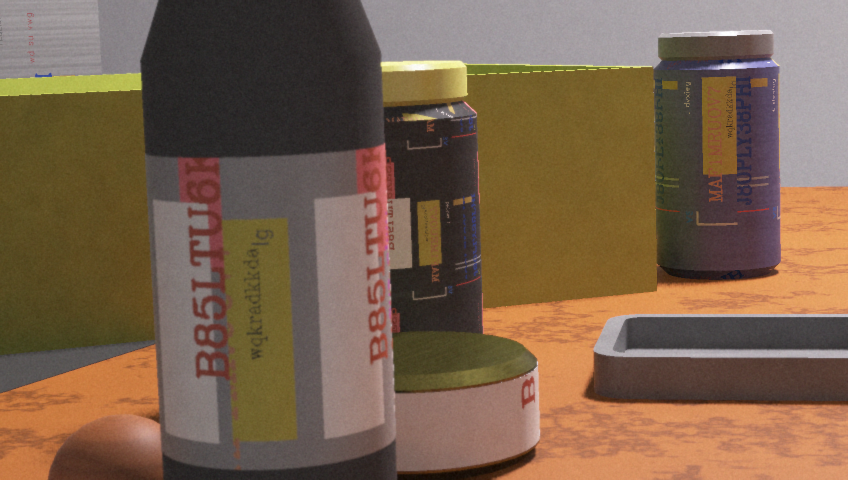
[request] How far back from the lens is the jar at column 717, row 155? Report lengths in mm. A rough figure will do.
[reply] 911 millimeters
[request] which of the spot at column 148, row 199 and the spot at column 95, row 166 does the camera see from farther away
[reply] the spot at column 95, row 166
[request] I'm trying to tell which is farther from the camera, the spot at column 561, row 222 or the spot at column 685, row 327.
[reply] the spot at column 561, row 222
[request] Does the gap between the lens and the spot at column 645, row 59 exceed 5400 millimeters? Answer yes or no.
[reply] no
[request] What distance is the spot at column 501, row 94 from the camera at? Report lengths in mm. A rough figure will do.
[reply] 849 millimeters
